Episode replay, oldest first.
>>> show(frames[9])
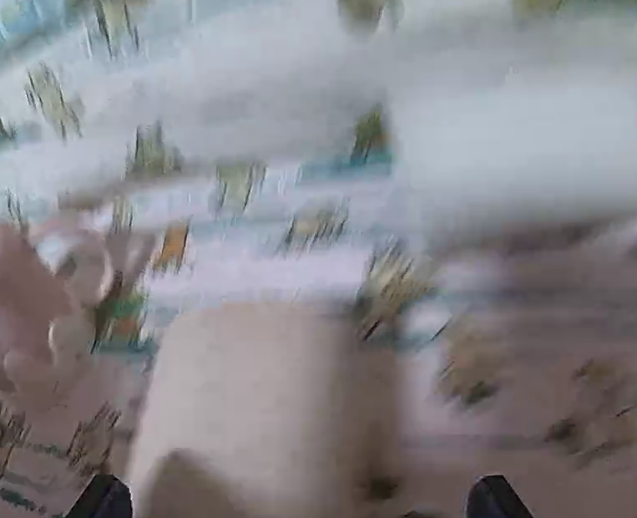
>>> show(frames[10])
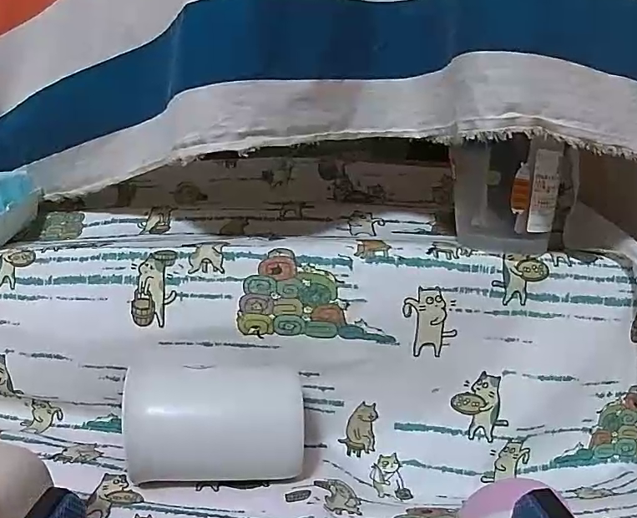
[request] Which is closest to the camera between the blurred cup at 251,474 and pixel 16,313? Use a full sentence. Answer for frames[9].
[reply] Weighing the blurred cup at 251,474 against pixel 16,313 for camera distance, the nearer is the blurred cup at 251,474.
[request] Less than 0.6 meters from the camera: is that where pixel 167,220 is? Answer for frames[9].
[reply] Yes
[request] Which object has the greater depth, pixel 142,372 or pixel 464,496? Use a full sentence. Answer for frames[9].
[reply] Of pixel 142,372 and pixel 464,496, the camera is farther from pixel 142,372.
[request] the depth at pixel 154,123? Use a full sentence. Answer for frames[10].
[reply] The distance between the camera and pixel 154,123 comes out to 0.392 meters.
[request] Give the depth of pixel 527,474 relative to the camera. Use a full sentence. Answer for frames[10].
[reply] Pixel 527,474 has a depth from the camera of 0.356 meters.
